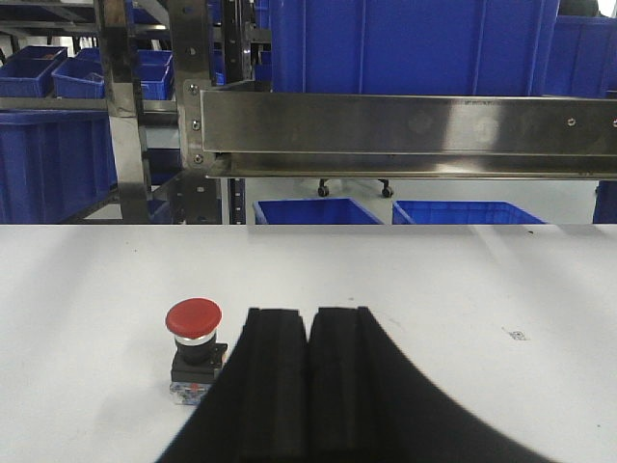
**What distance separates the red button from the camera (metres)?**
That's 0.331 m.

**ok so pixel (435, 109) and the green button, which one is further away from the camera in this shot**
This image doesn't seem to have a green button in it.

